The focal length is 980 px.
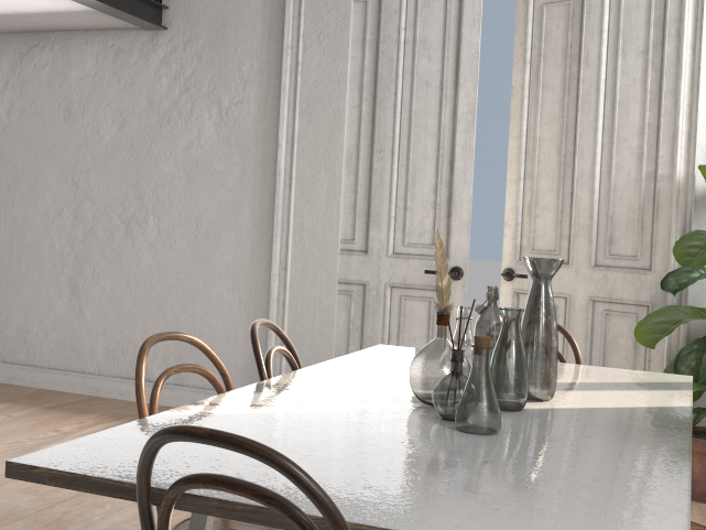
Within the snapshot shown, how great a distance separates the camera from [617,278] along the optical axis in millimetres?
5534

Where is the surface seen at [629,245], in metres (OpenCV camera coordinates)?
(1.52, -0.11, 5.51)

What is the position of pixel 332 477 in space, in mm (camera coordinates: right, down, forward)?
(-37, 371, 1721)

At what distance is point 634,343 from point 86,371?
11.5ft

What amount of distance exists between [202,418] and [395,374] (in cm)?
97

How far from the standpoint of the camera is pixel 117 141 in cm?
641

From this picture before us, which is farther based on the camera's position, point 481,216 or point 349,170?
point 481,216

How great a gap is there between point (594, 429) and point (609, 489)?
1.86 feet

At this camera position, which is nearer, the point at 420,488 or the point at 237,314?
the point at 420,488

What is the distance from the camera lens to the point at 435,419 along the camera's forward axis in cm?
232

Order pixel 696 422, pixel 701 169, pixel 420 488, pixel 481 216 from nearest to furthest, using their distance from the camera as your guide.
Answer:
pixel 420 488 < pixel 696 422 < pixel 701 169 < pixel 481 216

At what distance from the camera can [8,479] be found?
4336 millimetres

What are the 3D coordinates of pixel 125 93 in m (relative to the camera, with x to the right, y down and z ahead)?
(-1.52, -1.15, 6.39)

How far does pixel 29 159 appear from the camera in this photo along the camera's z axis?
262 inches

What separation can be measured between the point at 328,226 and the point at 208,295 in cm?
93

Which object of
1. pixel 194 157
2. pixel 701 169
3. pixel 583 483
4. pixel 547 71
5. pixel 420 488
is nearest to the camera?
pixel 420 488

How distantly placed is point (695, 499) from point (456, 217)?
1937mm

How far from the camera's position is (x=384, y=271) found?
5852 millimetres

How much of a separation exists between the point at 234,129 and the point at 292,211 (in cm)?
66

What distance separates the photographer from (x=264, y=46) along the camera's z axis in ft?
19.9

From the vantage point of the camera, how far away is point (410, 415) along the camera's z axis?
2342 millimetres

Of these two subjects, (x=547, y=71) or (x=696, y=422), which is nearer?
(x=696, y=422)

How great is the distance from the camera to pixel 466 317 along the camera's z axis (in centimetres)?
293
